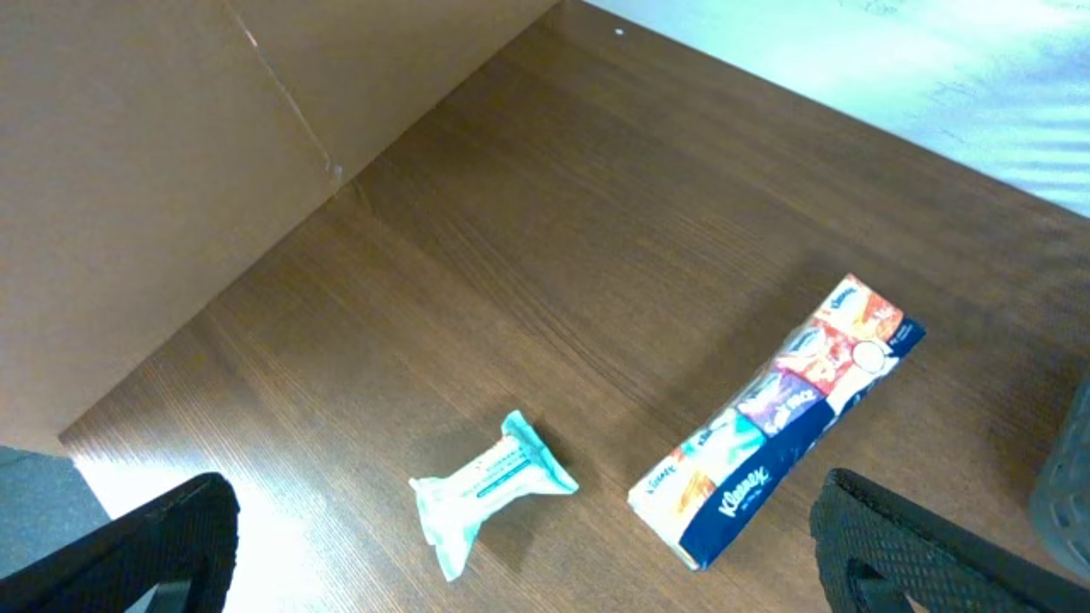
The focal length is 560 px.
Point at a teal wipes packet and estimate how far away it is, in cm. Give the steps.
Position in the image: (516, 469)
Opposite edges: (425, 535), (546, 446)
Apparent span = sqrt((546 - 425)^2 + (535 - 446)^2) = 150 px
Actual span: about 11.6 cm
Depth = focal length * actual span / apparent span = 560 * 11.6 / 150 = 43.3 cm
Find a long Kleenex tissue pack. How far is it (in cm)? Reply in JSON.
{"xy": [702, 492], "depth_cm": 40.2}
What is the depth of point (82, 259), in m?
0.481
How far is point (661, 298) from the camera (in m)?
0.542
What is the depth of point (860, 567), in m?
0.086
